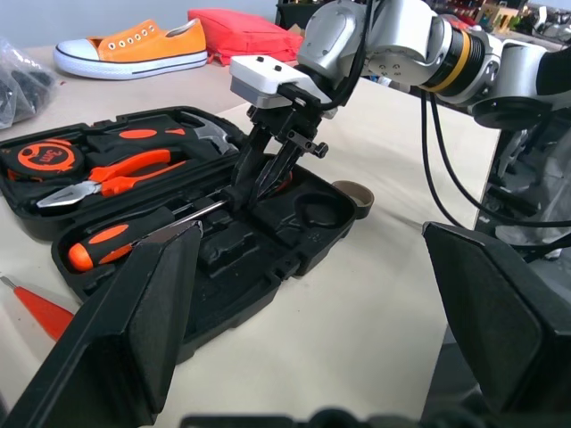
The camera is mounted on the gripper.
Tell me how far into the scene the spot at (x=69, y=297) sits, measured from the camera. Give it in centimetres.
Approx. 22.7 centimetres.
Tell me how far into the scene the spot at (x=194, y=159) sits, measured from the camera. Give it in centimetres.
Approx. 36.8 centimetres.
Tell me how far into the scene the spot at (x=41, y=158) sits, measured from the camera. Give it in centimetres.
Approx. 30.7 centimetres.
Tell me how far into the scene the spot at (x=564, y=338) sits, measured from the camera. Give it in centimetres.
Approx. 5.7 centimetres.
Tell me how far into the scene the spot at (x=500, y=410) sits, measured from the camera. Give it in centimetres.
Approx. 6.7 centimetres.
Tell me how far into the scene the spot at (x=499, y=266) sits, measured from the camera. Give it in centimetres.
Approx. 7.1 centimetres.
